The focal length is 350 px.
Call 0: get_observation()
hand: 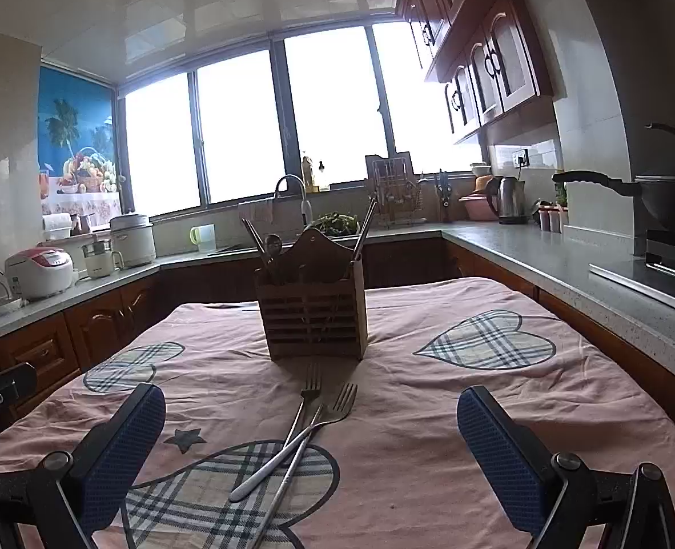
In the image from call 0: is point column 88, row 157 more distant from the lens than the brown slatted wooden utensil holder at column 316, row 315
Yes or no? yes
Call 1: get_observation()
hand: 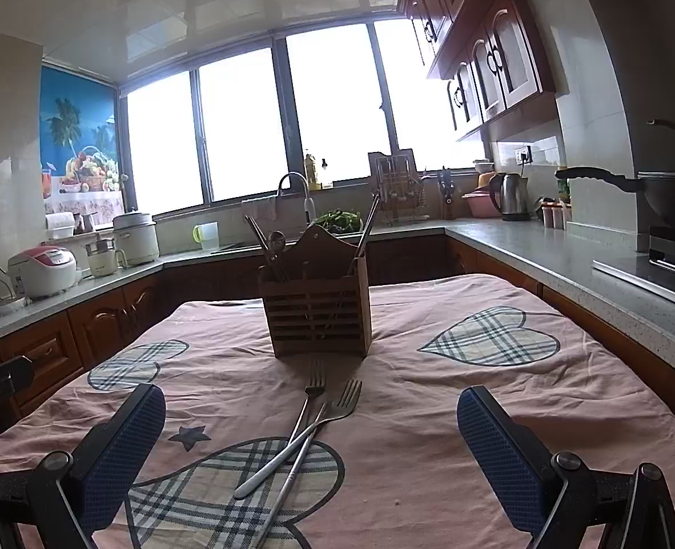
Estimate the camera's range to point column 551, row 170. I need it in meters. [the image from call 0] approx. 1.34 metres
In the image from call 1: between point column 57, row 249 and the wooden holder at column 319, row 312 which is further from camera point column 57, row 249
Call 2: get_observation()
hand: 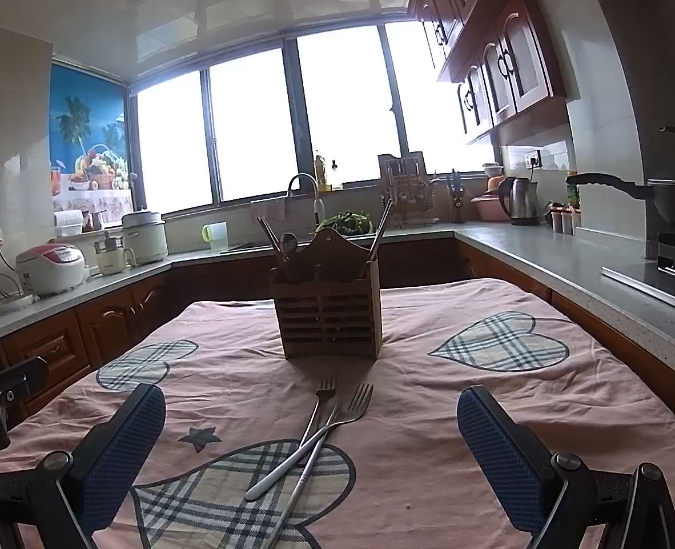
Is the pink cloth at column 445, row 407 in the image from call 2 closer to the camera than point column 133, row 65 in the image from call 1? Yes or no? yes
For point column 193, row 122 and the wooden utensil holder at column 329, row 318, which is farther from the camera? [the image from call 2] point column 193, row 122
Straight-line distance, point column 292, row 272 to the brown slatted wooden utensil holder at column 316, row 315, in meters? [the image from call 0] approx. 0.09 metres
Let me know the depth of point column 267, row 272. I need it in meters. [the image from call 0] approx. 0.52 metres
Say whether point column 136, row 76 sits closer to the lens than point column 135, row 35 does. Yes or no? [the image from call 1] no
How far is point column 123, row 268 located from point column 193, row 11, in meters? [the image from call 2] approx. 1.57 metres
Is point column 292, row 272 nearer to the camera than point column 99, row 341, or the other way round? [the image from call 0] point column 292, row 272
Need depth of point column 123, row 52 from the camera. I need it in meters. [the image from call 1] approx. 1.73 metres
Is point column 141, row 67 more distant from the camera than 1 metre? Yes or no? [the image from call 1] yes
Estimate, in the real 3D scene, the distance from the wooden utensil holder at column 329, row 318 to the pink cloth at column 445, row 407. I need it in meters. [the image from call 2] approx. 0.21 metres
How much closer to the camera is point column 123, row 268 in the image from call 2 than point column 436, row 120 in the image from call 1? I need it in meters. 0.55 metres
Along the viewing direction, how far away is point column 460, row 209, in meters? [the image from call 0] approx. 1.90 metres
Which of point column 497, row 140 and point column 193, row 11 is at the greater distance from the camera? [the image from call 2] point column 497, row 140
